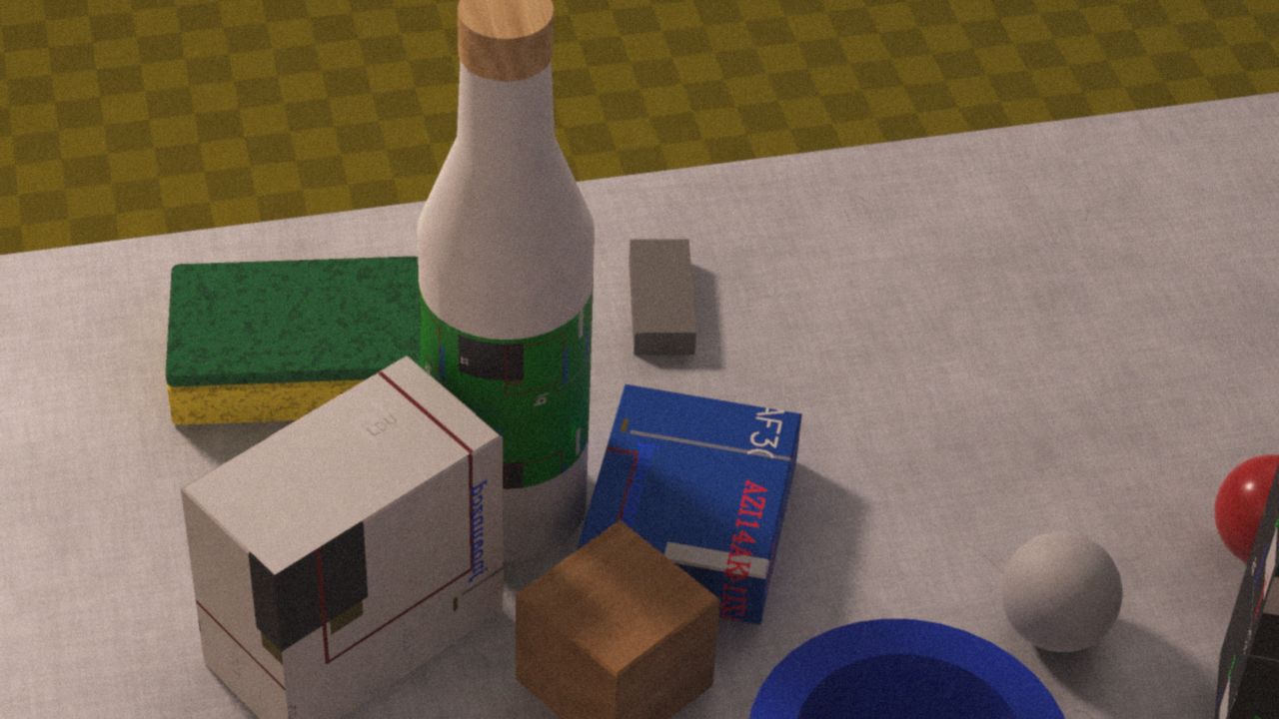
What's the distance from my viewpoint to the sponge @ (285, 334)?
about 998mm

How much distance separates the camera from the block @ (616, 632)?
about 873mm

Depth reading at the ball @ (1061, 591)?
about 908mm

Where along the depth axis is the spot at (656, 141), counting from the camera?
about 2413mm

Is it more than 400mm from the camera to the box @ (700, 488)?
yes

